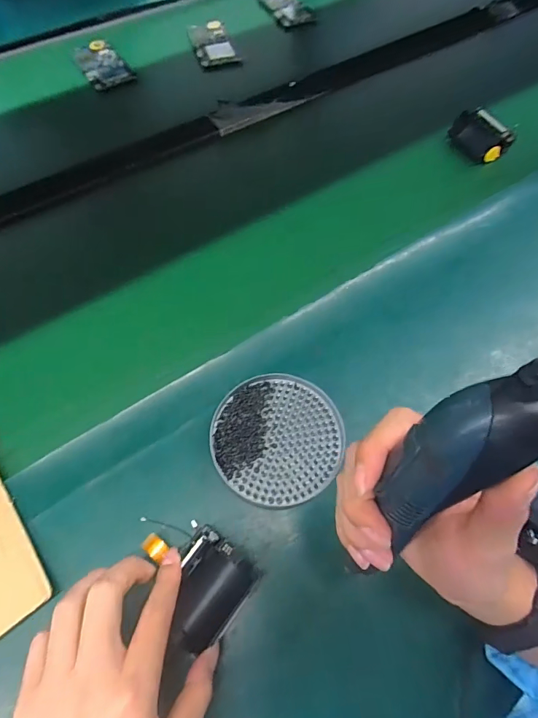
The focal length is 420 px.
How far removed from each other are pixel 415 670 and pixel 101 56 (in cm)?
85.1

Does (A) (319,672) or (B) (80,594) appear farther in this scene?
(A) (319,672)

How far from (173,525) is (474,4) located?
37.24 inches

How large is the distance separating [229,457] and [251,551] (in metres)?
0.078

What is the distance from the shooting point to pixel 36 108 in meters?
0.592

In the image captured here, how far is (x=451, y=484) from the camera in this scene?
0.599ft

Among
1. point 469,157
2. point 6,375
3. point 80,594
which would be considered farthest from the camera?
point 469,157

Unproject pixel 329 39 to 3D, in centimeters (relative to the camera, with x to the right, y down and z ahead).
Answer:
(10.4, -54.6, 72.0)

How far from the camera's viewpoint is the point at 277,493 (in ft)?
1.153

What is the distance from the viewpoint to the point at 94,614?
25.0cm

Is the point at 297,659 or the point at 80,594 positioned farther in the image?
the point at 297,659

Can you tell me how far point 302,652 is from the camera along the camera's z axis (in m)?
0.313

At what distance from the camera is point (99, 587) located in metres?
0.258

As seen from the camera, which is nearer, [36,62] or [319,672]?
[319,672]

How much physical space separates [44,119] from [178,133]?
206 millimetres

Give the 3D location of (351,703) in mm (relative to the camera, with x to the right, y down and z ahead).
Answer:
(58, 242, 297)

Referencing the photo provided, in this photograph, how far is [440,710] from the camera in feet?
0.950

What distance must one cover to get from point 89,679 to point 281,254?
15.56 inches

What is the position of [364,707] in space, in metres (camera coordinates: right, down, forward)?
(0.066, 0.243, 0.295)

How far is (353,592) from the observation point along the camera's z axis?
0.313 metres

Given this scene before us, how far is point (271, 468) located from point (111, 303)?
246mm

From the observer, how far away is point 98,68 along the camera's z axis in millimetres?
635

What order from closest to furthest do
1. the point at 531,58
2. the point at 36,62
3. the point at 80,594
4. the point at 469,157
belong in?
the point at 80,594 → the point at 469,157 → the point at 36,62 → the point at 531,58
